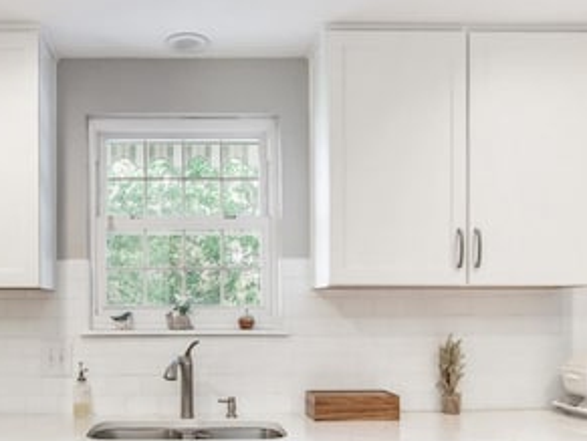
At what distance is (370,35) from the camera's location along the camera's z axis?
2.49 m

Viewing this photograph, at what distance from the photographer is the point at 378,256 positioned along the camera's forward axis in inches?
94.9

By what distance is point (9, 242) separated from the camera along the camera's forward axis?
2187 millimetres

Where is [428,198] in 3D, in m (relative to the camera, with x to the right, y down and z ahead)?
(0.49, -0.07, 2.46)

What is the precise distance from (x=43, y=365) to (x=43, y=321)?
0.19m

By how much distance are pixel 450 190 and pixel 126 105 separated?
1.36 meters

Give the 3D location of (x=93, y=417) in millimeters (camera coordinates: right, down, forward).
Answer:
(-811, 803, 2375)

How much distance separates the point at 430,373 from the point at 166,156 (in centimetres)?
147

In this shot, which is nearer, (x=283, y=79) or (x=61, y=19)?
(x=61, y=19)

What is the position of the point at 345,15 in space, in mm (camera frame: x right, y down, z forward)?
(169, -722, 2405)

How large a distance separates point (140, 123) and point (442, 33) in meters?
1.24

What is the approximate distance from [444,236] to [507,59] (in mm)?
700

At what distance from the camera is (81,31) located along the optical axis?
239cm

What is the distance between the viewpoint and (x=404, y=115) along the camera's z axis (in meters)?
2.48

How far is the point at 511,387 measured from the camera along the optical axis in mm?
2762

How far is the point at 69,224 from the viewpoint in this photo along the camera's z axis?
2579 millimetres

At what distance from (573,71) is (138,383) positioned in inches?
81.4

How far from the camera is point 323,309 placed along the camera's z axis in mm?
2677

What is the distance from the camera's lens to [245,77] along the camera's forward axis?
2774 mm

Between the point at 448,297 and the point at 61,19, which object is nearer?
the point at 61,19
